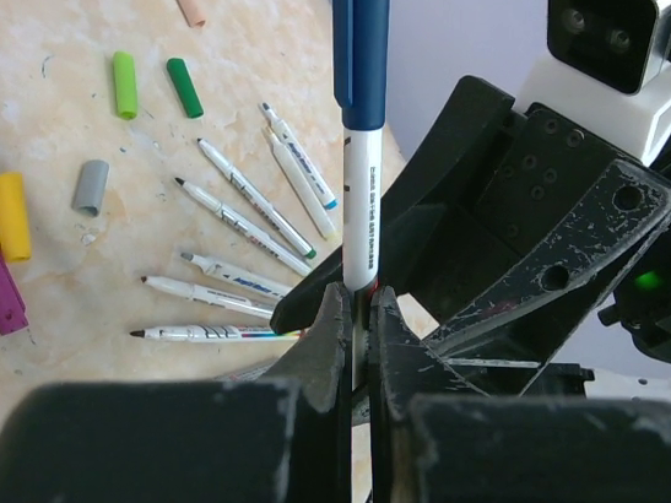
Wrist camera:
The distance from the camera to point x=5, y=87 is 24.9 centimeters.
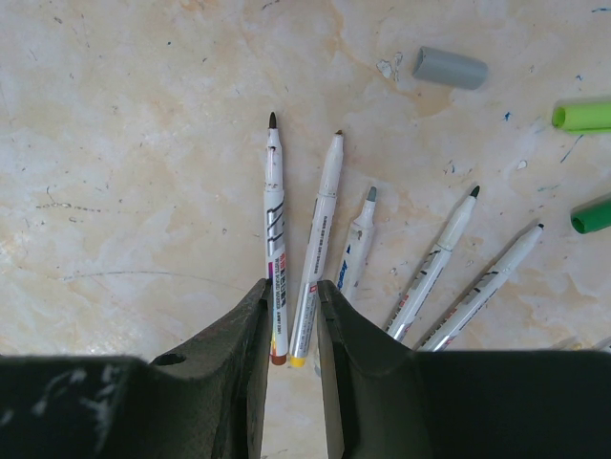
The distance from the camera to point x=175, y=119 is 17.6 centimeters.
